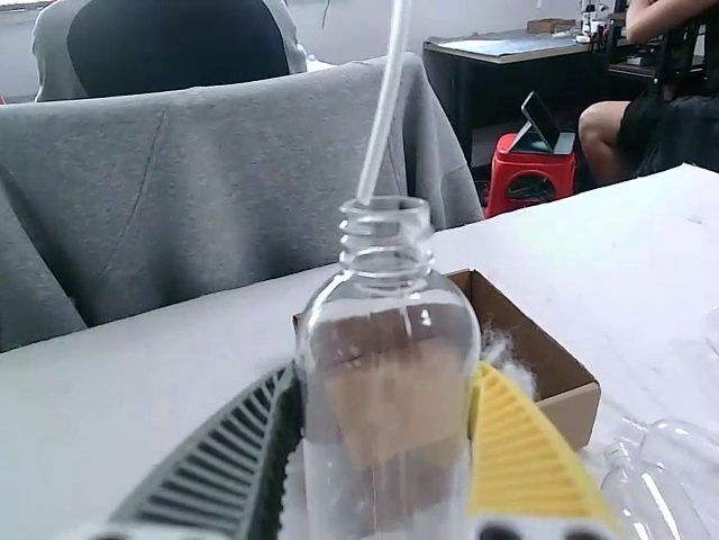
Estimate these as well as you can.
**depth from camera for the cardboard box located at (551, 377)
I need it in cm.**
Roughly 31.6 centimeters.

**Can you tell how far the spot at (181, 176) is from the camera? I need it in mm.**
I'd say 473 millimeters.

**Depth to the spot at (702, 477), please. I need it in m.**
0.286 meters from the camera.

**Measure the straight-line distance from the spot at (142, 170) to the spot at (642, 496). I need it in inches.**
The distance is about 17.6 inches.

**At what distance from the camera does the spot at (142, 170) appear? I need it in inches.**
That's 18.2 inches.

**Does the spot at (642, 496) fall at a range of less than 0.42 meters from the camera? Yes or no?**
Yes

